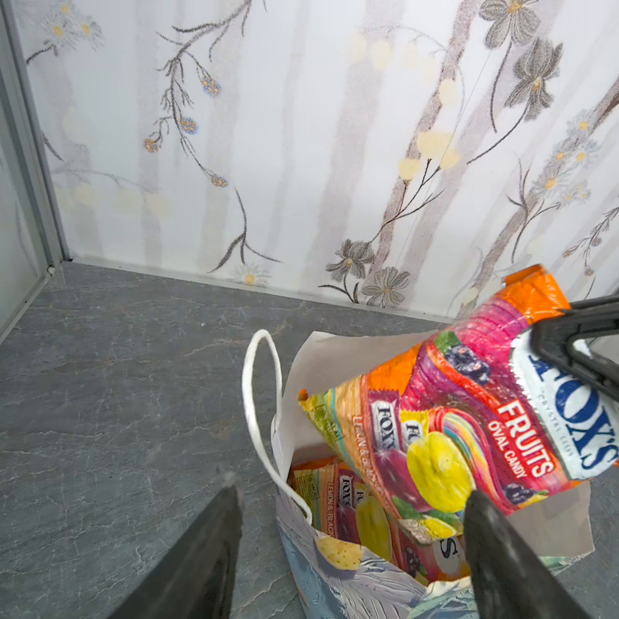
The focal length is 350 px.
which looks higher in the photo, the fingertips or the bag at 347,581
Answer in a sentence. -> The fingertips are higher in the photo.
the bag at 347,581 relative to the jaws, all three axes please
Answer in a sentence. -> Head 0.002m left, 0.126m down and 0.046m forward.
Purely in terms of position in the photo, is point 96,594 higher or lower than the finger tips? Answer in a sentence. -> Point 96,594 is lower in the photo.
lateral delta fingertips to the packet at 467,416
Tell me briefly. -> Maybe 0.061m right.
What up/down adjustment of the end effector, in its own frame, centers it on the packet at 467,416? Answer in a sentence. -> It's 0.039m down.
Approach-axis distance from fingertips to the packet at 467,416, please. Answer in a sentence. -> It's 0.073m.
